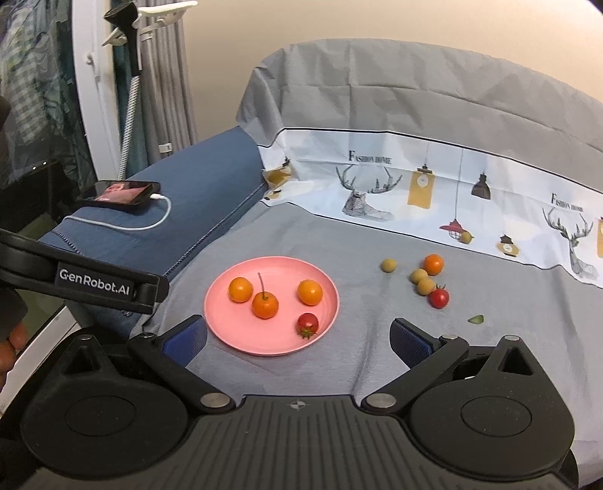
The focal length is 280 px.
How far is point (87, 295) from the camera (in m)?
0.096
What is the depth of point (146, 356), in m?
0.073
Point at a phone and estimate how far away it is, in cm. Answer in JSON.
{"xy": [118, 194], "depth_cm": 38.5}
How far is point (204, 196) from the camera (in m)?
0.512
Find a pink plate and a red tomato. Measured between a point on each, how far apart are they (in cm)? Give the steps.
Pink plate: at (231, 320), depth ≈ 39.9 cm
Red tomato: at (306, 322), depth ≈ 37.2 cm
Difference in the image plane ≈ 11.0 cm
Depth difference = 39.9 − 37.2 = 2.7 cm
Straight-line distance = √(difference in the image plane² + depth difference²) = √(11.0² + 2.7²) = 11.3 cm
